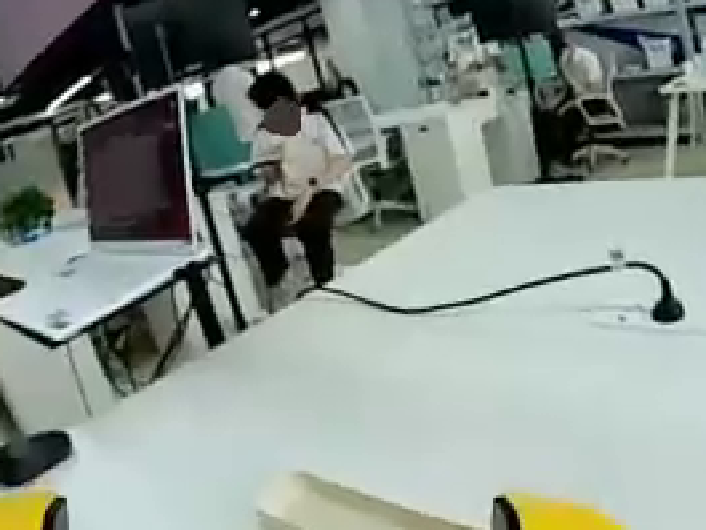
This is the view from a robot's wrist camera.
Looking at this photo, what's the depth of the spot at pixel <419, 115>?
=> 410.8 cm
Distance of the spot at pixel <275, 318> from the lens?
=> 82.9 cm
How far is the spot at pixel <193, 499> from where the picture was taken?
=> 44.4 cm
Tell me: the spot at pixel <590, 520> or the spot at pixel <595, 1>, which is nearer the camera?
=> the spot at pixel <590, 520>
Is it more than 25 cm from the camera to the spot at pixel <131, 502>? Reply YES or NO.
=> YES
Say the depth of the spot at pixel <416, 134>.
=> 412.6 cm
How far are the spot at pixel <419, 115> and the spot at pixel <275, 318> from each other?
=> 354.3 cm
